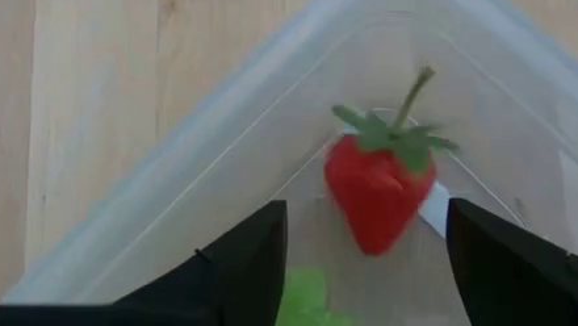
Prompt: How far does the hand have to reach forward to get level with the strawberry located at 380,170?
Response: 1.6 centimeters.

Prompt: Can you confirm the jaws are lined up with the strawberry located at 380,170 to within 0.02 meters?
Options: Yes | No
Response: Yes

